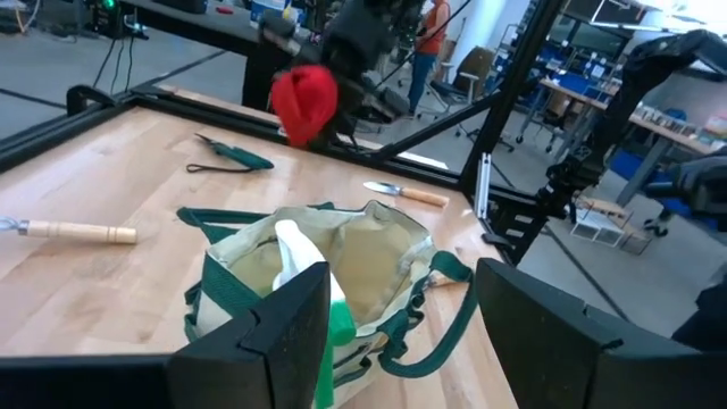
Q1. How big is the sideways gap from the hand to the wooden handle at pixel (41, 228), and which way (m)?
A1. Left by 0.339 metres

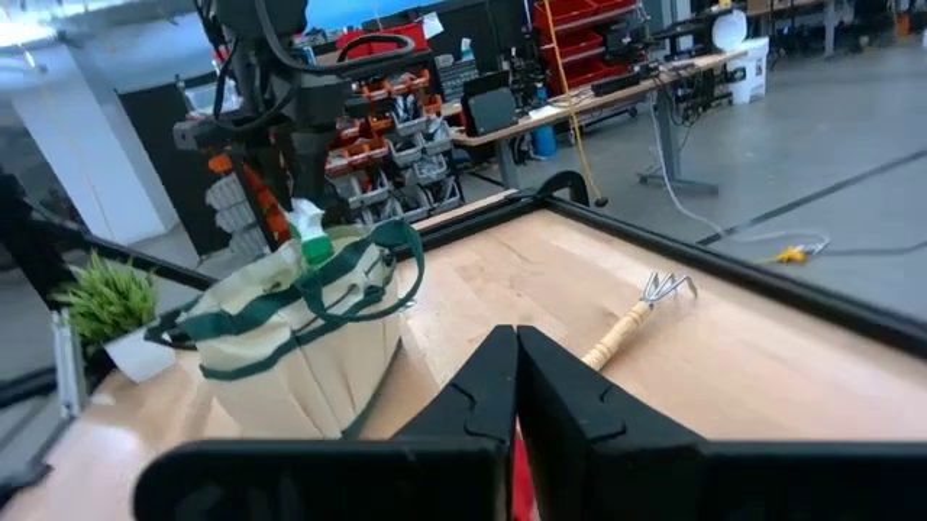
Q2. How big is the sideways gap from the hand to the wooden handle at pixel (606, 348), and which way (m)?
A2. Right by 0.109 metres

